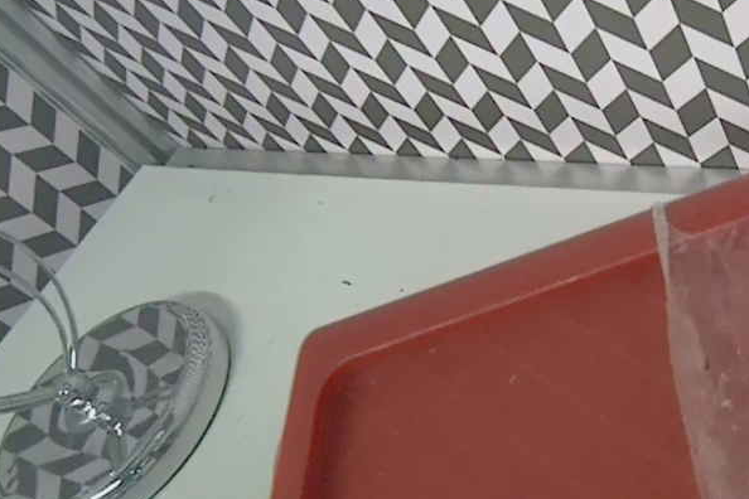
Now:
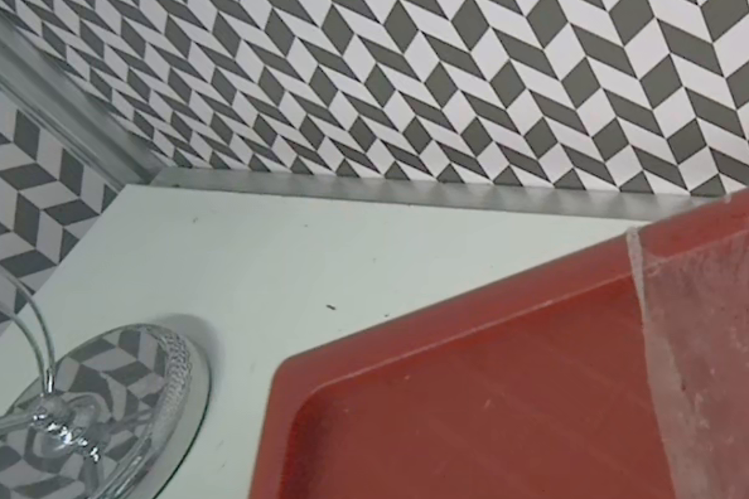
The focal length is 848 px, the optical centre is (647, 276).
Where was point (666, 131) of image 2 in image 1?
[676, 103]
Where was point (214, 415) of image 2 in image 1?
[235, 391]
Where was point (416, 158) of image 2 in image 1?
[428, 134]
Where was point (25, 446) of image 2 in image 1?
[50, 422]
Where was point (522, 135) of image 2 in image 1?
[533, 109]
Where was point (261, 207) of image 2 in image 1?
[276, 186]
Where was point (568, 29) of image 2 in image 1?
[577, 1]
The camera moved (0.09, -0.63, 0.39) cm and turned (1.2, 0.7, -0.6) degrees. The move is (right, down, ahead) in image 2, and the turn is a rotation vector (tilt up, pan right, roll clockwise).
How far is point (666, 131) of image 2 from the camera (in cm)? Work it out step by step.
Same point in image 1: (676, 103)
Lens distortion: small, but non-square pixels can throw off triangulation
Depth by eye ≈ 53.5 cm
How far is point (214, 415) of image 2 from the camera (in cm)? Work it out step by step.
Same point in image 1: (235, 391)
Lens distortion: small, but non-square pixels can throw off triangulation
Depth by eye ≈ 55.7 cm
